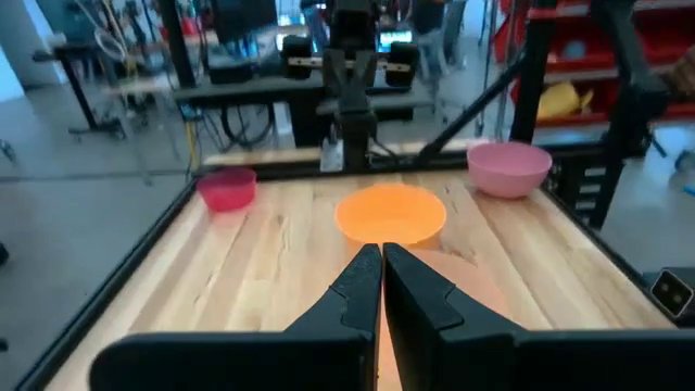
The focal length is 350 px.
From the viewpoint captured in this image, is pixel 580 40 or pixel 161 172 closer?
pixel 580 40

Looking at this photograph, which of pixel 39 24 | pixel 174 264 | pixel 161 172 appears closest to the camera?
pixel 174 264

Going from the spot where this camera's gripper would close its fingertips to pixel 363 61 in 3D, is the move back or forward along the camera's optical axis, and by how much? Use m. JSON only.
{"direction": "forward", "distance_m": 0.367}

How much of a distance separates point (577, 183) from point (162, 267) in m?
0.87

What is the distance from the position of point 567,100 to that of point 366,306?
253.0 cm

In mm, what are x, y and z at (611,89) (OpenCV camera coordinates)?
(1620, -681, 2156)

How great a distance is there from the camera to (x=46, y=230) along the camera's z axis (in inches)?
89.68

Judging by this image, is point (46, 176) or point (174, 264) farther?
point (46, 176)

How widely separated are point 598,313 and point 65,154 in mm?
4423

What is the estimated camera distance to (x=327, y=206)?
27.21 inches

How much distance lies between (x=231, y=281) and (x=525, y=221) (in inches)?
19.39

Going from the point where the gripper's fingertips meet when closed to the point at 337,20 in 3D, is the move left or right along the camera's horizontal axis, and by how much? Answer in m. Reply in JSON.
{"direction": "left", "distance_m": 0.027}

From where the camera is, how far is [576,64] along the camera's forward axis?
6.698 ft

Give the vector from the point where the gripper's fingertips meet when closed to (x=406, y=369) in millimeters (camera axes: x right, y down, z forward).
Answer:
(2, 19, -31)

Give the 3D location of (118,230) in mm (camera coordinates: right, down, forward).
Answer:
(-1489, 201, 2241)

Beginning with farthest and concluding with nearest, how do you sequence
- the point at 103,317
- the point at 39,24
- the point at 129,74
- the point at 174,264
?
the point at 39,24 → the point at 129,74 → the point at 174,264 → the point at 103,317

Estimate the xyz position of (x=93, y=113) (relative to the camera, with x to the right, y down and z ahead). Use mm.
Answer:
(-2826, -948, 3832)

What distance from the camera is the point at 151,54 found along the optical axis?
3.64 metres

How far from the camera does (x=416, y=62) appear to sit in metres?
0.51

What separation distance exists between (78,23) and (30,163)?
1414 millimetres

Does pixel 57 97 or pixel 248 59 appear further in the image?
pixel 57 97

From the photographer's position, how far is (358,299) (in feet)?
0.22

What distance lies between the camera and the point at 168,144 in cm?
353.5

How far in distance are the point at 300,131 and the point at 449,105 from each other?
2.48m

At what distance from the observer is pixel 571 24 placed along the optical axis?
6.508 ft

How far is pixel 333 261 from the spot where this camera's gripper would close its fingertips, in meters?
0.45

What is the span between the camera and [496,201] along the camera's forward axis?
2.187 feet
